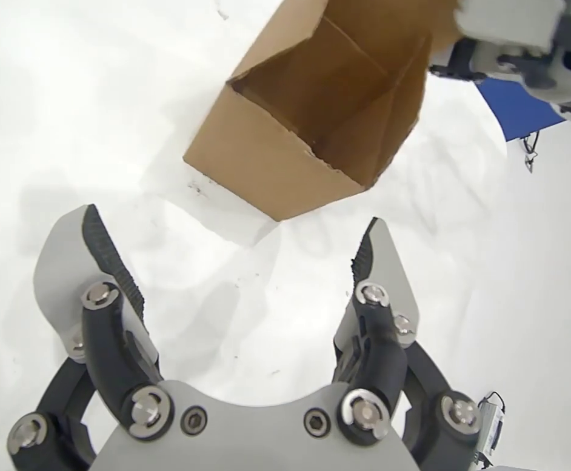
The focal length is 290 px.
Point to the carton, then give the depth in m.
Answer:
(336, 92), 0.194 m

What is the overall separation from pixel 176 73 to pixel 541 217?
2.956m

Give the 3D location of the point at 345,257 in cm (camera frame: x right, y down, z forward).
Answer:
(4.7, 1.7, 24.0)

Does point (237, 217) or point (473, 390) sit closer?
point (237, 217)

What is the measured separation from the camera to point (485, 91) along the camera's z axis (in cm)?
87.7

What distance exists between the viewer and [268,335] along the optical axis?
19.5 cm

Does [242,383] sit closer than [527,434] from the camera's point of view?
Yes

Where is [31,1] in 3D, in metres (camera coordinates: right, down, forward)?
(-0.150, -0.139, 0.139)

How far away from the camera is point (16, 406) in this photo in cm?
11.8

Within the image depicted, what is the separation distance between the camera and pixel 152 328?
0.513 ft

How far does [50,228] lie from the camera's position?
0.135 metres

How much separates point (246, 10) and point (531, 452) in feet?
8.826

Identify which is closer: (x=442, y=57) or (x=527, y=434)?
(x=442, y=57)

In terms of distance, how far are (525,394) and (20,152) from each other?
2.530m

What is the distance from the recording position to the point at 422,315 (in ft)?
0.919

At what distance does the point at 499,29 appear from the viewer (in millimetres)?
121

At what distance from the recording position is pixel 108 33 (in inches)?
6.37

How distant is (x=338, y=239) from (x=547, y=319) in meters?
2.673
